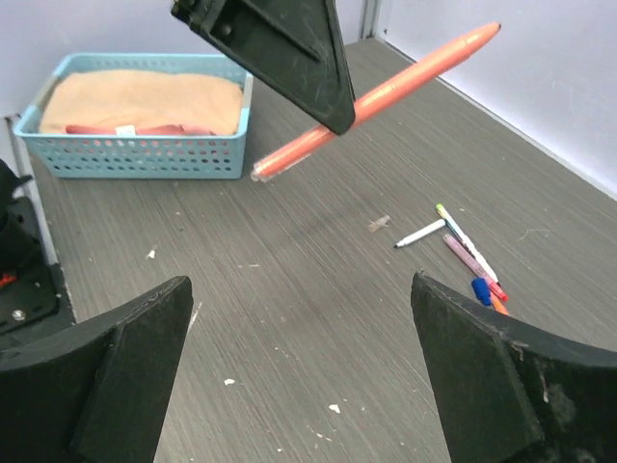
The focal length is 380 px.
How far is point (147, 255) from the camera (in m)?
0.47
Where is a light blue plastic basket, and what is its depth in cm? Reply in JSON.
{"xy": [73, 156], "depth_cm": 50.3}
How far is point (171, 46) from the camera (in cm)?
67.9
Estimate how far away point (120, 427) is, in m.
0.09
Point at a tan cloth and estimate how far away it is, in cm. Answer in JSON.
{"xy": [106, 100], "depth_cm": 52.7}
